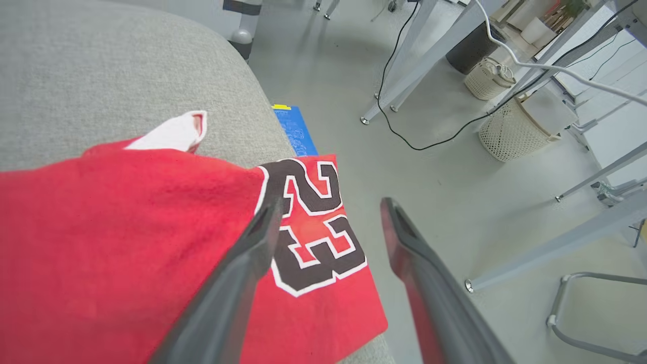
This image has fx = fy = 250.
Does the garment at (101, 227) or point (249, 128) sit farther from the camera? That's point (249, 128).
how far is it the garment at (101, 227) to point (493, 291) approx 124.8 centimetres
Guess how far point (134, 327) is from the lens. Its depth is about 9.7 centimetres.
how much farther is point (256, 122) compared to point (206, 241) Around 14.0 centimetres, I think.
